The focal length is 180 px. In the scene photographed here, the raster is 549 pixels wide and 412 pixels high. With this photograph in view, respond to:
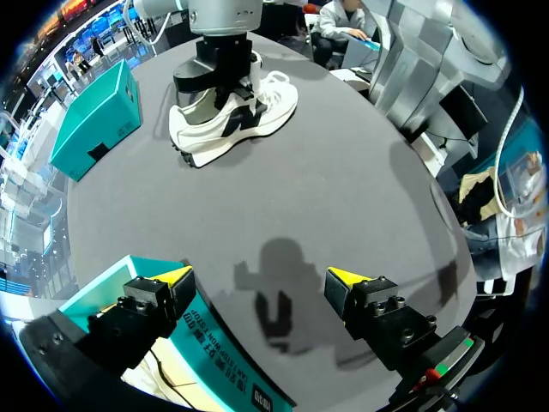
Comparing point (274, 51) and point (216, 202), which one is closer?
point (216, 202)

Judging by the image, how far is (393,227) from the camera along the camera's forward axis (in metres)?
0.302

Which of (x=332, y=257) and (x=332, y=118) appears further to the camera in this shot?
(x=332, y=118)

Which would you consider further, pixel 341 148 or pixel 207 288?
pixel 341 148

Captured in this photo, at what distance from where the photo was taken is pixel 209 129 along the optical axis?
285mm

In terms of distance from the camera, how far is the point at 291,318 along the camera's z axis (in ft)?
0.827

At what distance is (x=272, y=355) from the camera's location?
22.8 cm

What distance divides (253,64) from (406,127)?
805mm

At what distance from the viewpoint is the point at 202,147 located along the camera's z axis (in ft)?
1.021

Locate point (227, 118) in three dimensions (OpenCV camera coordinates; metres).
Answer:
(-0.072, -0.152, 0.288)

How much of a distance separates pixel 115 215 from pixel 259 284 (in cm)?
34.6

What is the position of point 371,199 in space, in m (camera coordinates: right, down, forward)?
(0.202, -0.012, 0.320)

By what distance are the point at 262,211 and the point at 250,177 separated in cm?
6.9

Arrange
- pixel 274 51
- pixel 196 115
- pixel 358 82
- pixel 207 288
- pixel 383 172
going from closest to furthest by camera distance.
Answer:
pixel 207 288 → pixel 196 115 → pixel 383 172 → pixel 274 51 → pixel 358 82

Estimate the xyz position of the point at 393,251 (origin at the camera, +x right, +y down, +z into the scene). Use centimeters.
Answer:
(24.3, 8.9, 28.7)

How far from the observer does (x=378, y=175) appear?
1.110 feet

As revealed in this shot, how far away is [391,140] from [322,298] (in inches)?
16.30

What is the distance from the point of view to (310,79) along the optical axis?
441 mm

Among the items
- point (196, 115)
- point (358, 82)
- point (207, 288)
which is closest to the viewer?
point (207, 288)

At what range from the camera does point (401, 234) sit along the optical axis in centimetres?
29.7

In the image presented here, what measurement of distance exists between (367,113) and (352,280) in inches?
19.20

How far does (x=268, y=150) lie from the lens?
0.351m

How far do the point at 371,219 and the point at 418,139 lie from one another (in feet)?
2.589
